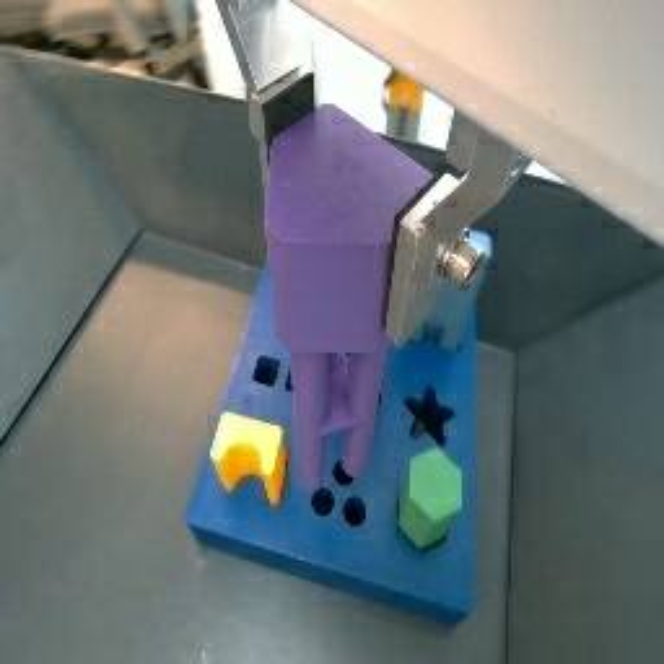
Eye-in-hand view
Q1. Estimate the distance from the camera to point 99,408. Report lengths in inches. A rough figure will do. Don't use digits.
A1. Seventeen inches

Q2. Along the optical axis, what's the offset from point 302,315 to point 390,356? Report lengths in inches. A rough figure will do. Don't use digits.
A2. Ten inches

Q3. how far apart point 390,356 and point 491,564
Report lengths in inches. A rough figure will do. Don't use digits.
A3. Seven inches

Q4. between point 491,564 and point 89,312 which is further from camera
A4. Point 89,312

Q5. What's the straight distance from point 99,408 over to point 195,416? Report lengths in inches. A rough figure will do. Don't use digits.
A5. Four inches

Q6. Quick sanity check: point 237,639 more than 20 inches out from the camera? True or false?
A6. False

